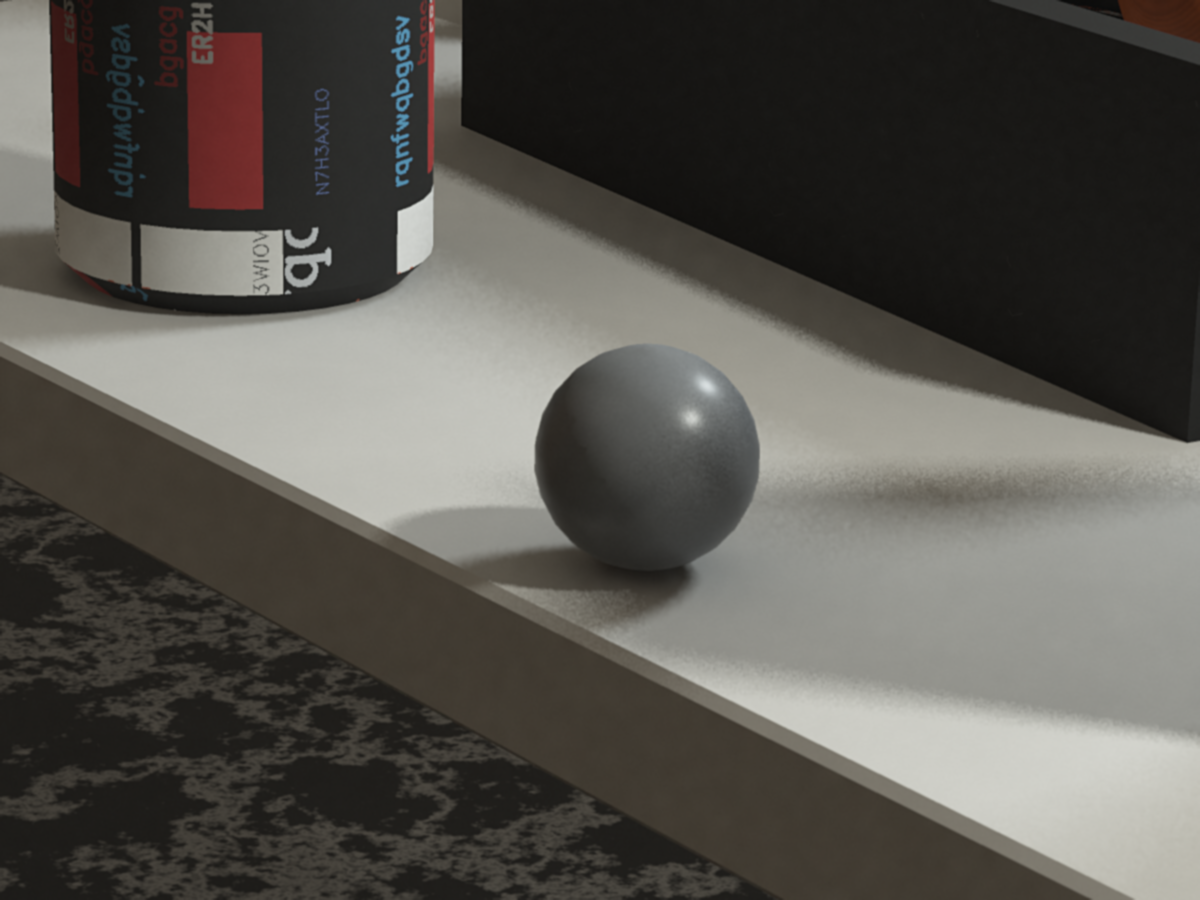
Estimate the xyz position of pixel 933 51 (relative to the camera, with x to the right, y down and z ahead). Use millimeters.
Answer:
(71, -84, 796)

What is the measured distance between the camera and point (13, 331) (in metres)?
0.797

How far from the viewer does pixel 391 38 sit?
2.642ft

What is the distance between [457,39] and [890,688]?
0.508 metres

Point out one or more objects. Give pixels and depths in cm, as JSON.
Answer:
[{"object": "ball", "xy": [647, 457], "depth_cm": 64.1}]

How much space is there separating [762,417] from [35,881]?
1657mm

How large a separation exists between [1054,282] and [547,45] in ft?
0.690

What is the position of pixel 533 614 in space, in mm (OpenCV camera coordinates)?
(-11, 28, 646)

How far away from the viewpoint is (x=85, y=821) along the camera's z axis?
2428mm

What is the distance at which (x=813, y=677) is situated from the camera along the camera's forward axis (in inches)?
24.31

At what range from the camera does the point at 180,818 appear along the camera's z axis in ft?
7.990

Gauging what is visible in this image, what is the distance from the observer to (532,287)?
2.750 ft

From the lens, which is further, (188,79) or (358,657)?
(188,79)

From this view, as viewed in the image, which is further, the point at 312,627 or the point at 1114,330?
the point at 1114,330

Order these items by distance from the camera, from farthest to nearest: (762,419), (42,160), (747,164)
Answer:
(42,160), (747,164), (762,419)

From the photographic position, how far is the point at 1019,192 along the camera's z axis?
777mm

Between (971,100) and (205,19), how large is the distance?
161 mm

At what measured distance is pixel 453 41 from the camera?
108.5cm
